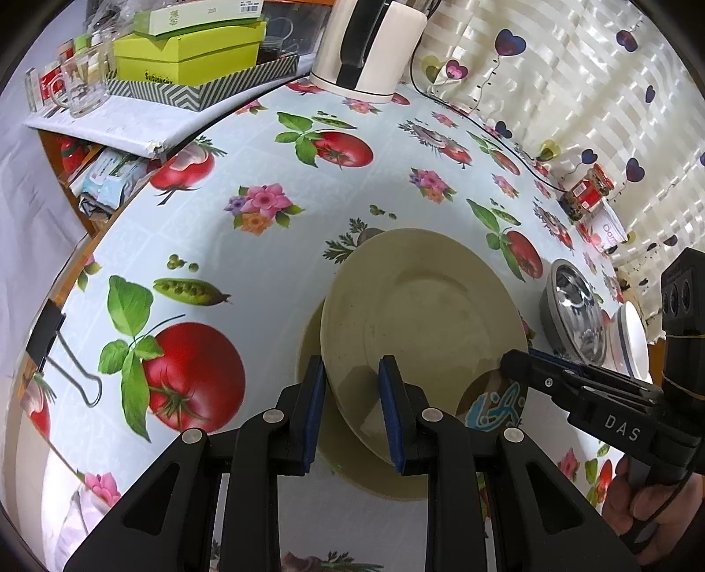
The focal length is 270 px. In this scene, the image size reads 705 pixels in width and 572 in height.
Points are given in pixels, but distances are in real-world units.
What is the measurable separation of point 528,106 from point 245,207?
58.4 cm

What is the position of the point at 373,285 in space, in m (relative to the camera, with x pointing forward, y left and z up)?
(0.147, -0.013, 0.006)

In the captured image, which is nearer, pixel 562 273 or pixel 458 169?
pixel 562 273

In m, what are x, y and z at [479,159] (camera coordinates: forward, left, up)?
(0.354, -0.203, 0.214)

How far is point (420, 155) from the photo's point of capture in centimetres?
29.6

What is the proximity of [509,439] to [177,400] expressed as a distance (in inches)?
6.26

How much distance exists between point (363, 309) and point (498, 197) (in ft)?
0.979

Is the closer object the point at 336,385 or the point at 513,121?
the point at 336,385

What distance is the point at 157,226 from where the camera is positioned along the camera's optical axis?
162 millimetres

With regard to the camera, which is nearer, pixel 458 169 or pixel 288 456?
pixel 288 456

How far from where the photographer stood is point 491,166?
36.2cm

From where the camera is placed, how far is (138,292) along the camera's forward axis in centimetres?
14.0

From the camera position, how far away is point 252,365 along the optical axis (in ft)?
0.480

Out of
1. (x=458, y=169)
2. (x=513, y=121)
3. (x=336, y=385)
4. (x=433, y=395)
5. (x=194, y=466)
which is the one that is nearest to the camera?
(x=194, y=466)

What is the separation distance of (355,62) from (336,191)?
0.220 metres

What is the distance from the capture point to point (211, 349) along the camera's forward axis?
14.3 centimetres

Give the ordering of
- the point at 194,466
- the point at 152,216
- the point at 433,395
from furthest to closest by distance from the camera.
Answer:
the point at 152,216 → the point at 433,395 → the point at 194,466

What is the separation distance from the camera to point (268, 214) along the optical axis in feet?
0.635

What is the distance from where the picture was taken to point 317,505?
0.391 feet

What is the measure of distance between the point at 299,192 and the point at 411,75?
1.506ft

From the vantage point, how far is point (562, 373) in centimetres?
11.3

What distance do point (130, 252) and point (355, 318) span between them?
0.555ft

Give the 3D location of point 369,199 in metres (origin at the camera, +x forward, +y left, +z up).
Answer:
(0.230, -0.017, 0.085)
